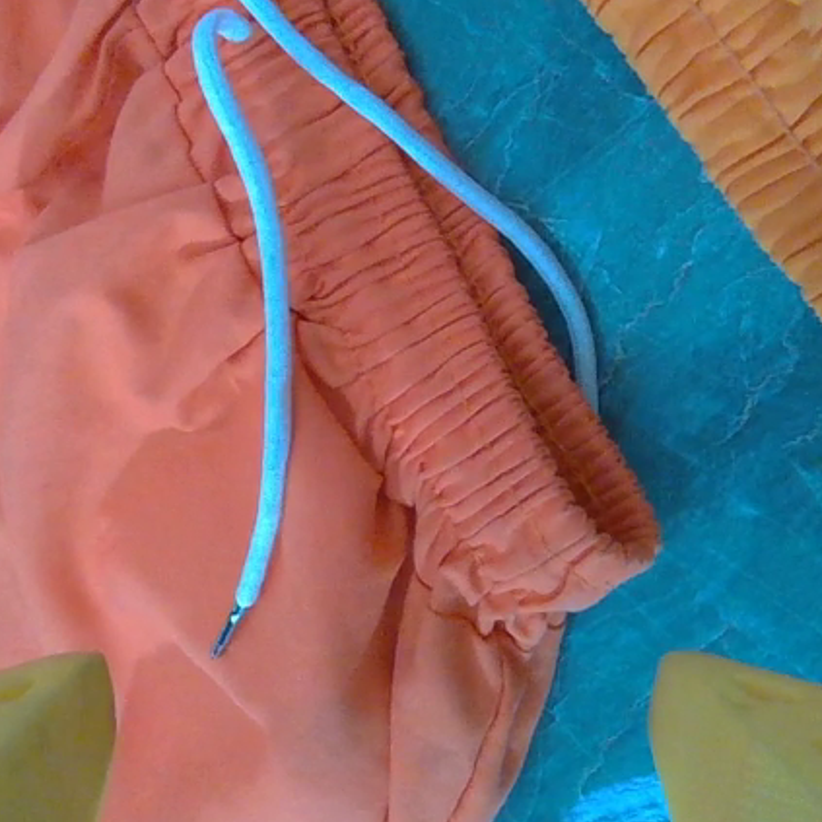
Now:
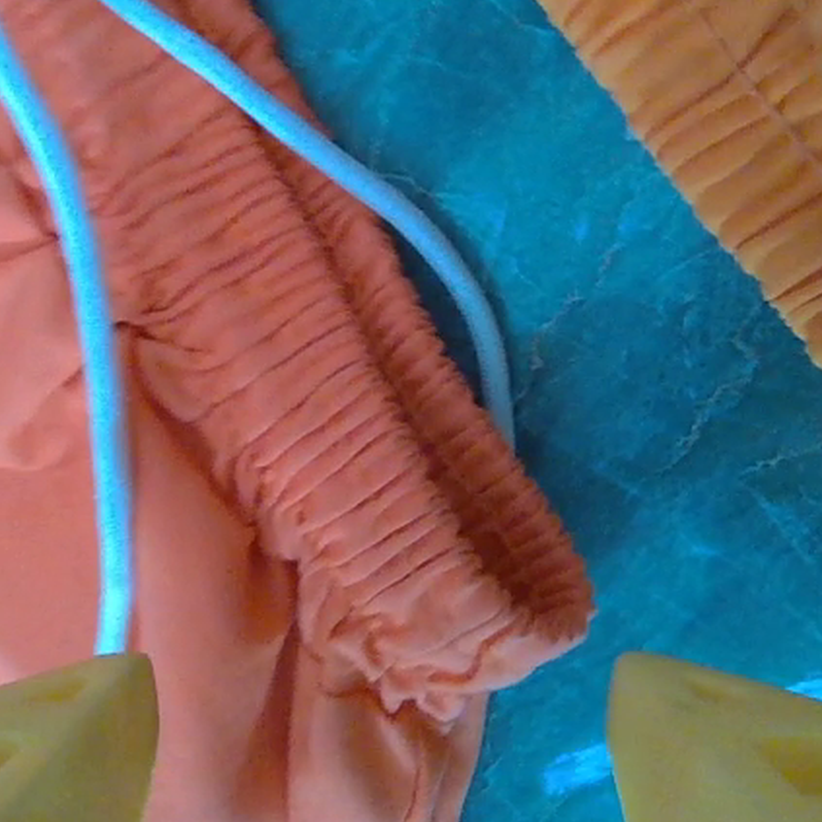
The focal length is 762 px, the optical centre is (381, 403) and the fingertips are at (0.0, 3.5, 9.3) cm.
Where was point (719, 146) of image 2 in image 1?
[774, 185]
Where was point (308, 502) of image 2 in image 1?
[429, 453]
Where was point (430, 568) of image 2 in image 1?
[531, 501]
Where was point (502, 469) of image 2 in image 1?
[589, 432]
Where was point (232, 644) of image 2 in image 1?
[358, 567]
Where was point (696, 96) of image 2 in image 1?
[757, 148]
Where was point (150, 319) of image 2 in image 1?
[311, 306]
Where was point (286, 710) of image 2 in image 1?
[395, 629]
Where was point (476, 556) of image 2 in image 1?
[569, 491]
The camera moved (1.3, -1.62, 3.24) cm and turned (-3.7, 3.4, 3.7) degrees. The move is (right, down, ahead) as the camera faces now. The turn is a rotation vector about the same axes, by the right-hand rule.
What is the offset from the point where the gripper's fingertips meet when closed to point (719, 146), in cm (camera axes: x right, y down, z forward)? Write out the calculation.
In image 1: (774, 185)
Lens distortion: small
Without the rotation = (774, 185) rotated by (3.7, -3.4, -3.7) degrees = (710, 114)
Shift in y = 114 - 146 = -32 px
Pixels from centre = 114 - 403 = -289 px
Depth = (focal length · move down - pixels from centre · move ahead) / shift = (762 · (-1.62) - (-289) · 3.24) / (-32) = (-1234.44 - (-936.36)) / (-32) = -298.08 / (-32) = 9.3 cm
Right of the camera = (x - centre x) · depth / focal length = (719 - 381) · 9.3 / 762 = 4.1 cm
Down from the camera = (y - centre y) · depth / focal length = (146 - 403) · 9.3 / 762 = -3.1 cm
Offset = (right, down, depth) - fingertips = (4.1, -3.1, 9.3) - (0.0, 3.5, 9.3) = (4.1, -6.6, 0.0) cm
Would the fingertips close on that exact spot? no
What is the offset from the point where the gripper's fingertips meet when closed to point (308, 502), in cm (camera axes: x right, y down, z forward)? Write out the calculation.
In image 1: (429, 453)
Lens distortion: small
Without the rotation = (429, 453) rotated by (3.7, -3.4, -3.7) degrees = (385, 402)
Shift in y = 402 - 502 = -100 px
Pixels from centre = 402 - 403 = -1 px
Depth = (focal length · move down - pixels from centre · move ahead) / shift = (762 · (-1.62) - (-1) · 3.24) / (-100) = (-1234.44 - (-3.24)) / (-100) = -1231.2 / (-100) = 12.3 cm
Right of the camera = (x - centre x) · depth / focal length = (308 - 381) · 12.3 / 762 = -1.2 cm
Down from the camera = (y - centre y) · depth / focal length = (502 - 403) · 12.3 / 762 = 1.6 cm
Offset = (right, down, depth) - fingertips = (-1.2, 1.6, 12.3) - (0.0, 3.5, 9.3) = (-1.2, -1.9, 3.0) cm
Would the fingertips close on that exact spot? no
